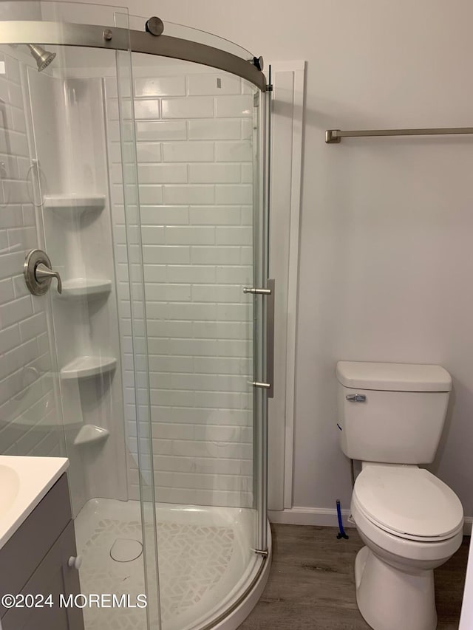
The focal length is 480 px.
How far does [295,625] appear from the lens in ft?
5.57

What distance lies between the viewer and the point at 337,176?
6.10ft

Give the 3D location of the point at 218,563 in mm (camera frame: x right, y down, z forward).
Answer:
(-68, 932, 1812)

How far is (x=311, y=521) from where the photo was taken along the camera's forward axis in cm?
221

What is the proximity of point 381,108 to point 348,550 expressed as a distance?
1790 millimetres

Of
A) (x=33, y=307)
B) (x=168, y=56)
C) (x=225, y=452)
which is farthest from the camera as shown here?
(x=225, y=452)

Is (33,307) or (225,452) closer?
(33,307)

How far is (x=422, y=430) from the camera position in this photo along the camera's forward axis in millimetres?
1873

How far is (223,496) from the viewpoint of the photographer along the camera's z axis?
2.01m

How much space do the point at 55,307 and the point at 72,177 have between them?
0.43 m

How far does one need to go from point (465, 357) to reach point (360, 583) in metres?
0.97

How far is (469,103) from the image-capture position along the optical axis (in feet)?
5.73

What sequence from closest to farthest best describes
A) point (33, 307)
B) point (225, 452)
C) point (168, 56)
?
point (168, 56) → point (33, 307) → point (225, 452)

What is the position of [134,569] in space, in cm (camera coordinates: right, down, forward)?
(-34, 85, 161)

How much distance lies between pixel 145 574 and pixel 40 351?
795 millimetres

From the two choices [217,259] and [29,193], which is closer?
[29,193]

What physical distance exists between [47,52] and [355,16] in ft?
3.53

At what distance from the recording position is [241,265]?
72.2 inches

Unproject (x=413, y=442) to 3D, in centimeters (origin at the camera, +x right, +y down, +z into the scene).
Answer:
(69, 50, 189)

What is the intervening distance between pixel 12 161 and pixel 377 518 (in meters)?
1.60

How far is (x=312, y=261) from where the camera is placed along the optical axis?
1.94 metres

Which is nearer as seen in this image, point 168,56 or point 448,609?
point 168,56

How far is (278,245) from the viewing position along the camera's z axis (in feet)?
6.34
